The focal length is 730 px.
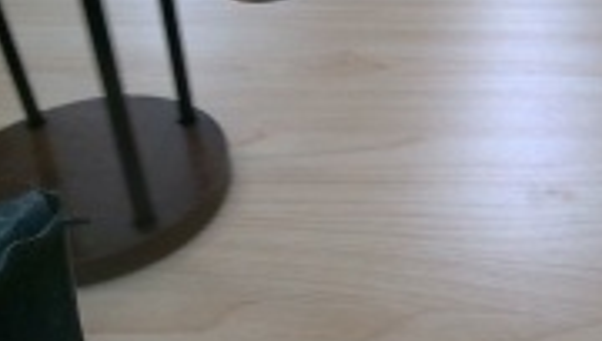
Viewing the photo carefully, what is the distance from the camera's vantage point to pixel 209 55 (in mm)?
377

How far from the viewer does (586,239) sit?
240mm

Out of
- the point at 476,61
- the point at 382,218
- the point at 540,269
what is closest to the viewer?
the point at 540,269

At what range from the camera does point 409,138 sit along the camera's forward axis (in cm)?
29.8

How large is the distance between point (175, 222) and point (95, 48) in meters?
0.07

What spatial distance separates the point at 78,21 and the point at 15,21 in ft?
0.13

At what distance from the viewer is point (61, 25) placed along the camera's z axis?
425 mm

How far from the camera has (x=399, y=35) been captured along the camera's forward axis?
0.38 meters

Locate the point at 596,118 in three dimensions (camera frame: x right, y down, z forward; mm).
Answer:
(125, -22, 298)

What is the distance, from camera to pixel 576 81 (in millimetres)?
325

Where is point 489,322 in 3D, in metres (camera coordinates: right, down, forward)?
(0.057, 0.046, 0.214)

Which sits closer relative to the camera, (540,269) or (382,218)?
(540,269)

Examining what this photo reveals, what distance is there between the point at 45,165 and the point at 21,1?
0.21 meters

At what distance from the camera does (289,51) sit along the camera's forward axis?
372mm

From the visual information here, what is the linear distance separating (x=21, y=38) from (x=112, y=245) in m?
0.22

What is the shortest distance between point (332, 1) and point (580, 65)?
14.9 centimetres

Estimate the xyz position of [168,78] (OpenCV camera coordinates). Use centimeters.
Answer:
(-6.3, -4.5, 36.1)

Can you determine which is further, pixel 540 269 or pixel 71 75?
pixel 71 75

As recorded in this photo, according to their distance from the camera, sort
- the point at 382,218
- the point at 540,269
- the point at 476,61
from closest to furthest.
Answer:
the point at 540,269 → the point at 382,218 → the point at 476,61

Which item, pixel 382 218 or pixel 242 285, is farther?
pixel 382 218

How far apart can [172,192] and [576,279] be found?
0.462ft

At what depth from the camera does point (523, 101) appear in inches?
12.39

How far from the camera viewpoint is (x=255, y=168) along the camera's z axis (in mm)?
290
